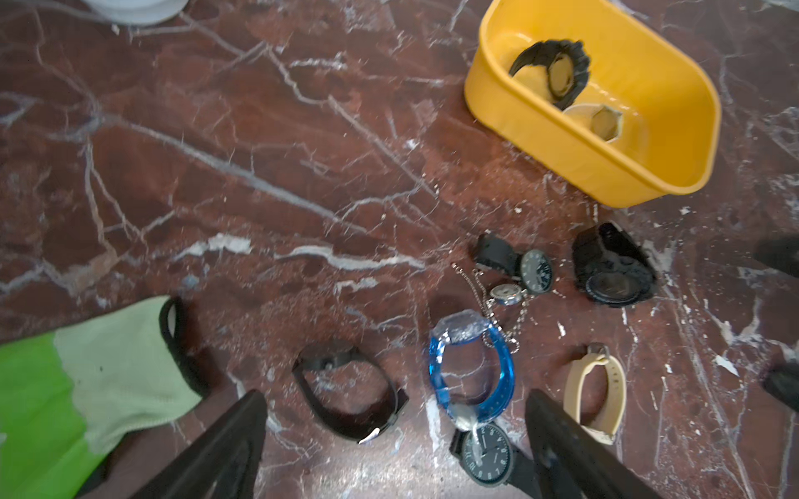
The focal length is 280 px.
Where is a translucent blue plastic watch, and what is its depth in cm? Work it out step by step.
Pixel: (462, 326)
Edges: (431, 383), (511, 355)
Size in pixels = sqrt((511 - 431)^2 + (383 - 355)^2) = 85 px
Real size: about 6.6 cm
Depth = focal length * real size / size in pixels = 280 * 6.6 / 85 = 21.7 cm
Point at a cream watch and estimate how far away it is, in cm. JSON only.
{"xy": [611, 418], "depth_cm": 23.8}
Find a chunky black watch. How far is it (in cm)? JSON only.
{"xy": [614, 272], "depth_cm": 23.7}
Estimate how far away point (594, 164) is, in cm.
25.8
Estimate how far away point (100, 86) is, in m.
0.233
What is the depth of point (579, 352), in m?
0.260
